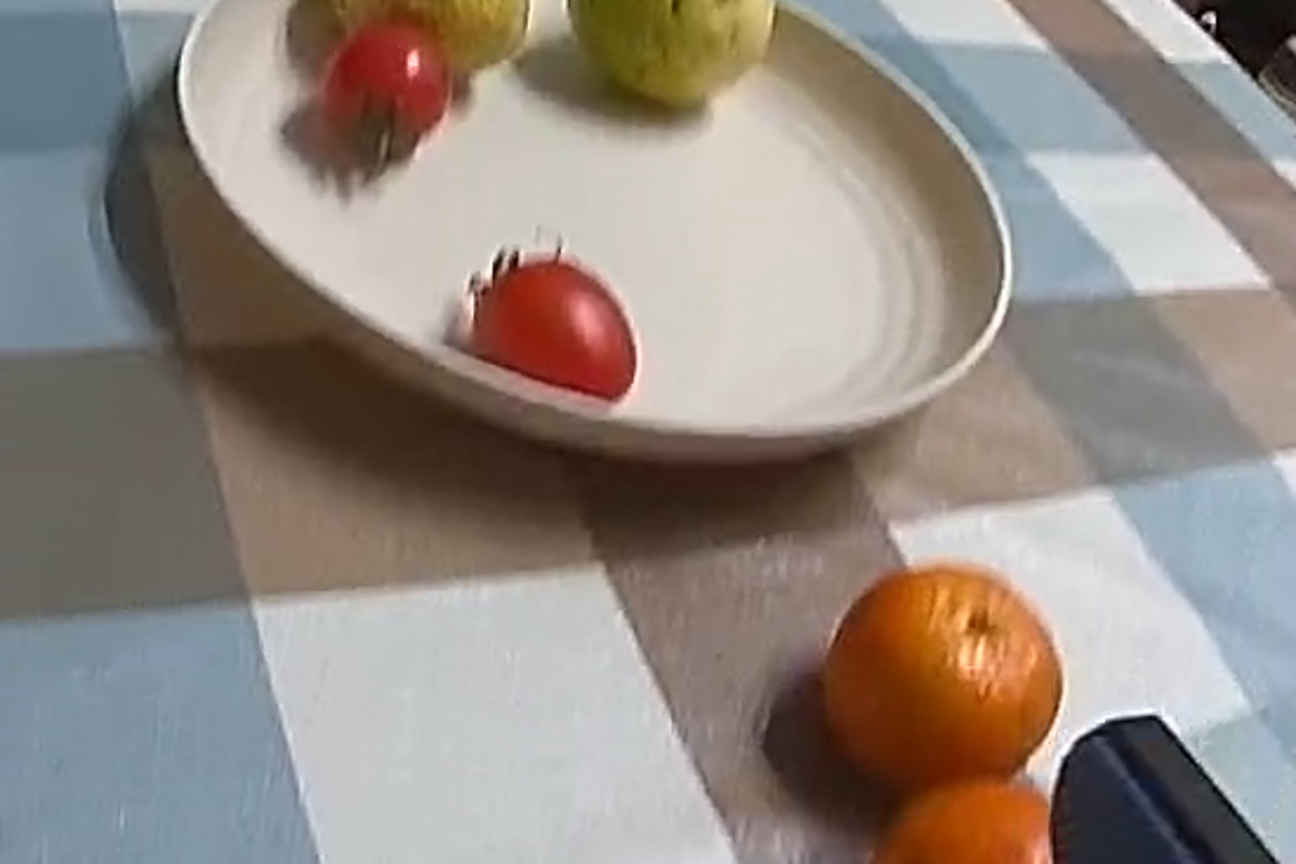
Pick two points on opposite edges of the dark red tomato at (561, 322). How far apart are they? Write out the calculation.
Real size: about 3.4 cm
Edges: (472, 290), (636, 350)
Size in pixels = sqrt((636 - 472)^2 + (350 - 290)^2) = 175 px
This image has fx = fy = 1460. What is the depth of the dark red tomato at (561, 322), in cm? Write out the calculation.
Depth = focal length * real size / size in pixels = 1460 * 3.4 / 175 = 28.4 cm
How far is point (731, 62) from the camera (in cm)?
36.9
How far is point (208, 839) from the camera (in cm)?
20.7
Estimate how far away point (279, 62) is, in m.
0.36
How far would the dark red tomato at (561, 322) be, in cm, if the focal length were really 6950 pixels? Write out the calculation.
Depth = focal length * real size / size in pixels = 6950 * 3.4 / 175 = 135.0 cm
